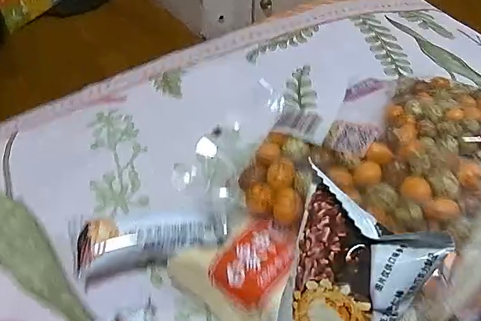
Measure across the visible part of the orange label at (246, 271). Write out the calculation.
True size ≈ 4.7 cm
Opposite edges: (227, 295), (281, 229)
Size in pixels = √((281 - 227)² + (295 - 229)²) = 85 px
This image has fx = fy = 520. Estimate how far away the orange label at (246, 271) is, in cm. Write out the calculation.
Depth = focal length · true size / size in pixels = 520 · 4.7 / 85 = 28.8 cm
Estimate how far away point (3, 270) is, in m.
0.296
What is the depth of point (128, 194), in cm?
34.4
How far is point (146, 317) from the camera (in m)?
0.259
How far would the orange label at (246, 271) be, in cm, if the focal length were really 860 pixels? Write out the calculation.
Depth = focal length · true size / size in pixels = 860 · 4.7 / 85 = 47.6 cm
